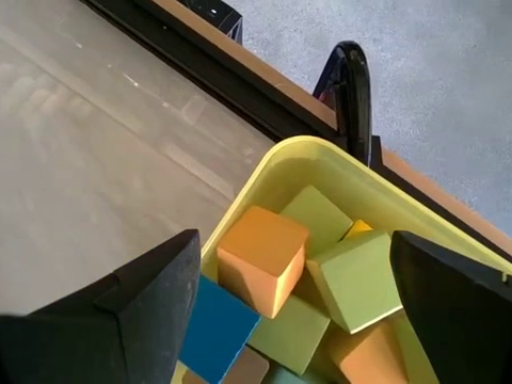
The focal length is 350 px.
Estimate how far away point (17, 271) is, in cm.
18.8
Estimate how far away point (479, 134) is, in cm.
111.6
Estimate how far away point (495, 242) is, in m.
0.188
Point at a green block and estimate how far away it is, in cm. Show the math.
Position in the image: (287, 335)
Opposite edges: (274, 359), (306, 303)
Size in the image = √((306 − 274)² + (359 − 303)²) = 64 px
Physical size ≈ 2.8 cm
Depth = focal length × physical size / size in the image = 350 × 2.8 / 64 = 15.3 cm
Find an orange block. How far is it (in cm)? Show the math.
Position in the image: (365, 353)
Opposite edges: (339, 365), (399, 351)
Size in the image = √((399 − 339)² + (365 − 351)²) = 62 px
Physical size ≈ 2.7 cm
Depth = focal length × physical size / size in the image = 350 × 2.7 / 62 = 15.2 cm
